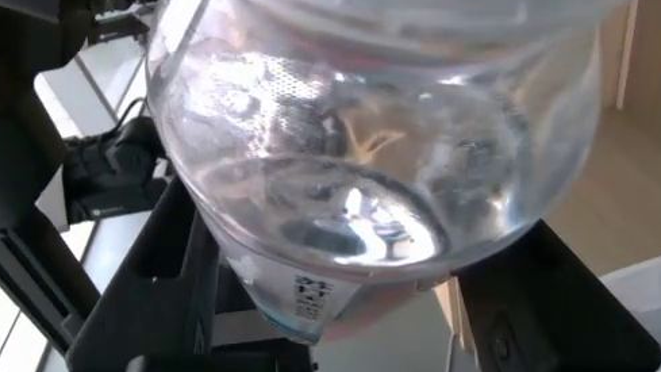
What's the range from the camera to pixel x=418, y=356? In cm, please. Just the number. 128.5
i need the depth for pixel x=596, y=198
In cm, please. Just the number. 68.2
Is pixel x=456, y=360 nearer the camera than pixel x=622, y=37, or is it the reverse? pixel x=622, y=37
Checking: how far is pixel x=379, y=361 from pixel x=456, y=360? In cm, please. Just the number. 21.0
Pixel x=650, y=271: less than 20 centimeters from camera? no
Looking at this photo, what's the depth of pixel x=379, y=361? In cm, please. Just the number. 129.8
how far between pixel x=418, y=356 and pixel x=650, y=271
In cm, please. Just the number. 90.8
